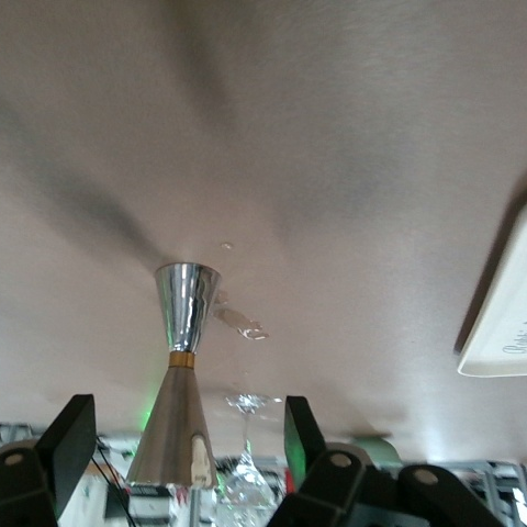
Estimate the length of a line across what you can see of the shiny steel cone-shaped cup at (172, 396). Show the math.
Real span ≈ 11.5 cm
Edges: (171, 484), (176, 264)
Apparent span = √((176 - 171)² + (484 - 264)²) = 220 px
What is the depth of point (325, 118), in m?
0.146
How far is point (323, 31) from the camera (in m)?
0.118
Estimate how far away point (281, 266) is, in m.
0.245
